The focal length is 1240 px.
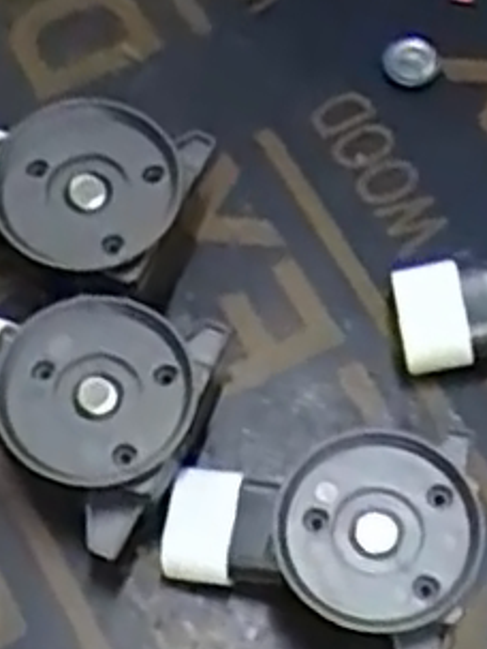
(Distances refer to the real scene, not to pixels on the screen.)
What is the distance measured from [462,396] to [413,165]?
6.4cm

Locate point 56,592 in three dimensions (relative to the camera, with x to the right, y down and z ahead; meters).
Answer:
(-0.042, 0.060, 0.273)

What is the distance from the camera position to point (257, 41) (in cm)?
33.9

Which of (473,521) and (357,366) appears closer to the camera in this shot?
(473,521)

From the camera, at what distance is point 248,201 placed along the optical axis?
31.9 cm

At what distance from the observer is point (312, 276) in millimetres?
310

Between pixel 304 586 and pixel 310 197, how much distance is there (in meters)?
0.109

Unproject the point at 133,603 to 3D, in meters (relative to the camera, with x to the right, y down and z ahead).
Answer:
(-0.025, 0.062, 0.274)

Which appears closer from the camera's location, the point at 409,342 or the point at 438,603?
the point at 438,603

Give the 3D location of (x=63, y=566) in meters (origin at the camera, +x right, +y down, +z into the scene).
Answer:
(-0.041, 0.055, 0.277)

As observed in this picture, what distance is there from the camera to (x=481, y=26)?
347 millimetres

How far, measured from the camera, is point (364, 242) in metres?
0.314

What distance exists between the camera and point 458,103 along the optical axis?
33.2 centimetres

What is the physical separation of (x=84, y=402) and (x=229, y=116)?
0.325 feet

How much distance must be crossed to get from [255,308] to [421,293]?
0.041 metres

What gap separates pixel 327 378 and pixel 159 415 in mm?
51

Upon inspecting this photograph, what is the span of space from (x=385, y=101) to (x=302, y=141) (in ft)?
0.081

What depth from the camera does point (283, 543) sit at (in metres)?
0.253

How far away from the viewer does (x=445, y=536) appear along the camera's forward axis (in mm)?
254

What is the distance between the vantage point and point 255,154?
1.068ft
